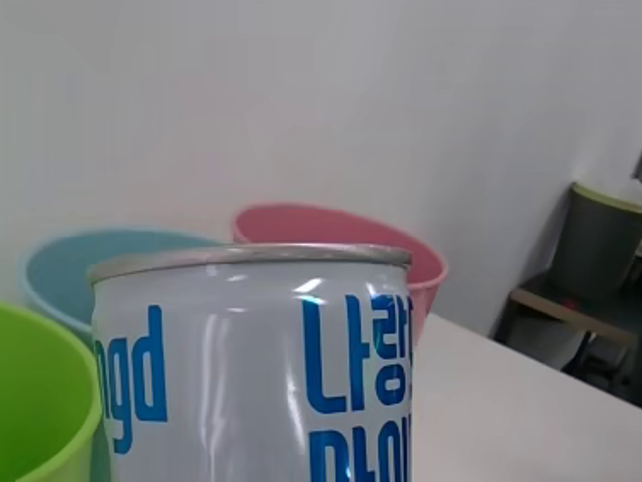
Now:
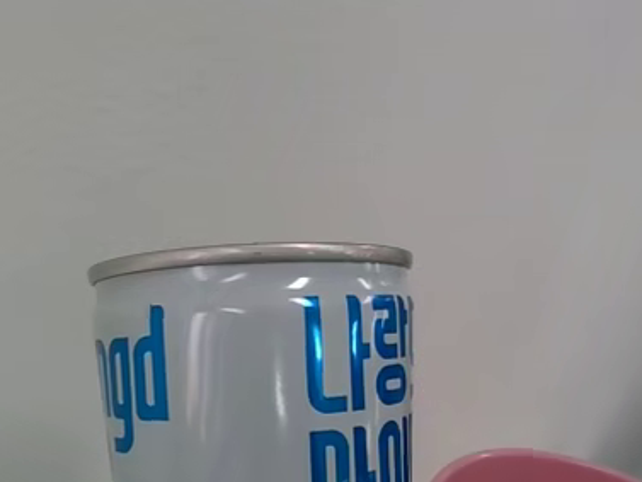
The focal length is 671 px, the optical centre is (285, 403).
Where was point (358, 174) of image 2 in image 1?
[180, 28]
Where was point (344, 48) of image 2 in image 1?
out of view
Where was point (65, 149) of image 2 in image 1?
out of view
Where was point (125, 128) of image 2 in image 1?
out of view
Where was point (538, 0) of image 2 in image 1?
out of view
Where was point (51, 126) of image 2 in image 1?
out of view
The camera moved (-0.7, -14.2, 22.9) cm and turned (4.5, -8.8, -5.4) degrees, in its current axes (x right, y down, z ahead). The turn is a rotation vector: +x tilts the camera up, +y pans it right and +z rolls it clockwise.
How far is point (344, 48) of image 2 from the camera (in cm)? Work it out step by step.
In image 1: out of view, so can't triangulate
Depth by eye ≈ 25.3 cm
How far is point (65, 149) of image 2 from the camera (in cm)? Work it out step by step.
In image 1: out of view, so can't triangulate
Depth by eye ≈ 20.3 cm
